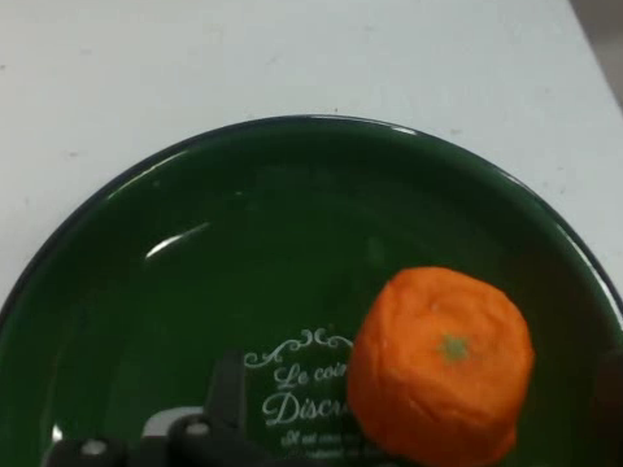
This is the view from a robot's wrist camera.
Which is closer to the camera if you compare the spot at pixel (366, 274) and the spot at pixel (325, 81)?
The spot at pixel (366, 274).
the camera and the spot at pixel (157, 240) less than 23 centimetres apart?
No.
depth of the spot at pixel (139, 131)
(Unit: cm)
About 35.0 centimetres.
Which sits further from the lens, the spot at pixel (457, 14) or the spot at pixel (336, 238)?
The spot at pixel (457, 14).
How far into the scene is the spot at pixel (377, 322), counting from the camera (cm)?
About 26.0 centimetres.
